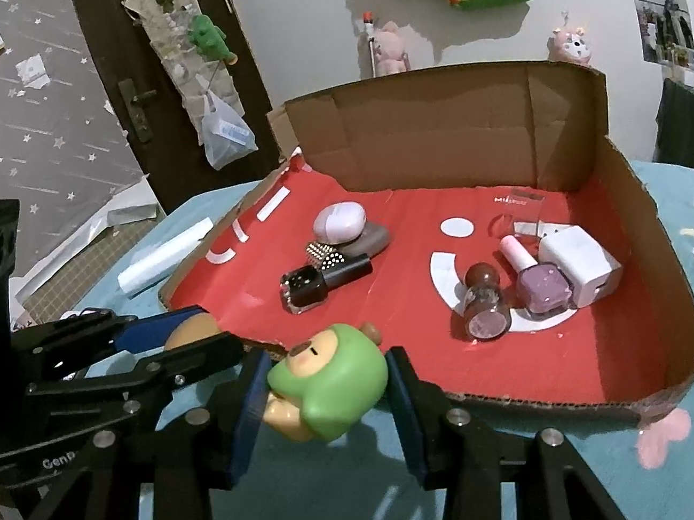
<question>Adding atmospheric haze in post, where far objects fade toward gray, which of the green-hooded bear figurine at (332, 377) or the white cube at (593, 273) would fade more toward gray?
A: the white cube
B: the green-hooded bear figurine</question>
<answer>A</answer>
<question>If a second camera were placed far out along the first camera's view direction, facing back at it, which object would it see as more distant, the green-hooded bear figurine or the white cube at (593, 273)?
A: the white cube
B: the green-hooded bear figurine</question>
<answer>B</answer>
<question>If the white cube at (593, 273) were nudged slightly to the left from the camera's view, would the white cube at (593, 273) and the green-hooded bear figurine end up further apart or closer together?
A: further apart
B: closer together</question>
<answer>B</answer>
<question>If you trim the photo inward from its right edge, which gets cut off first, the green-hooded bear figurine or the white cube at (593, 273)?
A: the white cube
B: the green-hooded bear figurine</question>
<answer>A</answer>
